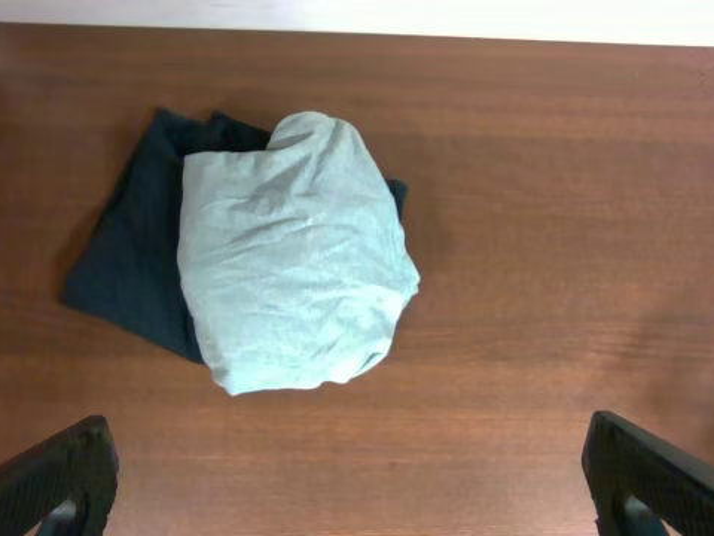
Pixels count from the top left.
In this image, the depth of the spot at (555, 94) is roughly 24.2 inches.
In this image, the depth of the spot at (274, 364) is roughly 16.8 inches.
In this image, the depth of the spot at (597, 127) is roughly 23.8 inches.
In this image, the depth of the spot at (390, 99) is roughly 23.8 inches.
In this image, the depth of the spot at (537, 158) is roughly 23.2 inches.
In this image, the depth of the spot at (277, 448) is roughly 18.9 inches.
